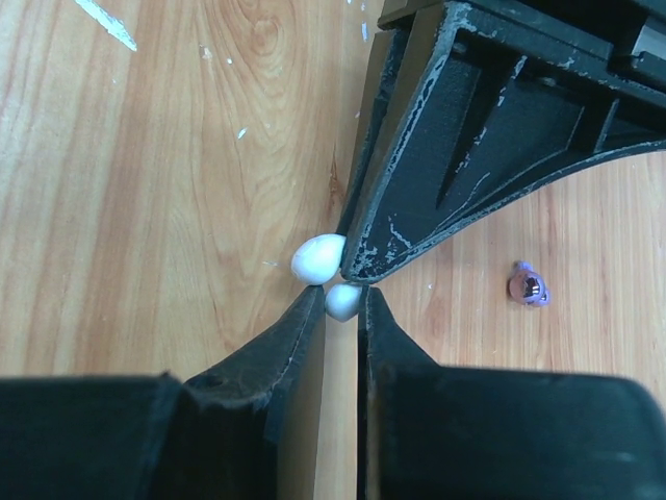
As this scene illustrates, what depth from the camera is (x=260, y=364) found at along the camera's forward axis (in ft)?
0.28

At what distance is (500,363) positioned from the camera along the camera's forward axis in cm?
23.2

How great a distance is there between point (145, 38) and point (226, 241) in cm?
6.7

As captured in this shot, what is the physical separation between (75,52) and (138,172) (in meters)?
0.04

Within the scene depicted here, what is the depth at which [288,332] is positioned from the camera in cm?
10.2

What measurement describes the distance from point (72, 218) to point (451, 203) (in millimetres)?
108

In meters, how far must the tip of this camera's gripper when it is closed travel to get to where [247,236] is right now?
0.04

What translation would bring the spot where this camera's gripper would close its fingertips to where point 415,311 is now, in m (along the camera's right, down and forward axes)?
(0.036, 0.010, 0.048)

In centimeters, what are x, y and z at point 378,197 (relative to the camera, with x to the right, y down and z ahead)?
(1.3, -1.5, 13.0)

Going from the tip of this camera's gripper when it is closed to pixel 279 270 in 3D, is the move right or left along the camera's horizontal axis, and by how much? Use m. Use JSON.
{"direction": "left", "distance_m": 0.020}

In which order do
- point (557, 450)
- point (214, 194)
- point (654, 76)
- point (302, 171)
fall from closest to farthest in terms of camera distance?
point (557, 450)
point (654, 76)
point (214, 194)
point (302, 171)

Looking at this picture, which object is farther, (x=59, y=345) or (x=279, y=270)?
(x=279, y=270)

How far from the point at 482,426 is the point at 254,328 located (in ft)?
0.42

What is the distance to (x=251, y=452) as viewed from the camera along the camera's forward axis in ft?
0.17

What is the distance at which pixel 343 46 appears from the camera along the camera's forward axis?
0.604 ft

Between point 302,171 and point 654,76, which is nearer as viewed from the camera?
point 654,76

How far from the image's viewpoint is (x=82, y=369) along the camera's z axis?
0.12 meters

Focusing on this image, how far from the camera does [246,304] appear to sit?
15.2 centimetres

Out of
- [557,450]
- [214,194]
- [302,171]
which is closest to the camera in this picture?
[557,450]

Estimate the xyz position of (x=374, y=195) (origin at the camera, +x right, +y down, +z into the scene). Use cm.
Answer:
(1.2, -1.6, 13.0)

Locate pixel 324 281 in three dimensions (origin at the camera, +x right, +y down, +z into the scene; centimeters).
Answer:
(-0.3, 1.0, 14.4)

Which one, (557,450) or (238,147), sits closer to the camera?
(557,450)

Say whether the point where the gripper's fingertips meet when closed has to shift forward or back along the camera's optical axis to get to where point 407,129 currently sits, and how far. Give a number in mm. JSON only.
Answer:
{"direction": "back", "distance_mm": 29}

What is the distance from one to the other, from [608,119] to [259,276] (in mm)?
119

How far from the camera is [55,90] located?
0.12m

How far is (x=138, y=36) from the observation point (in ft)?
0.45

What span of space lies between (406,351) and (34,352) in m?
0.10
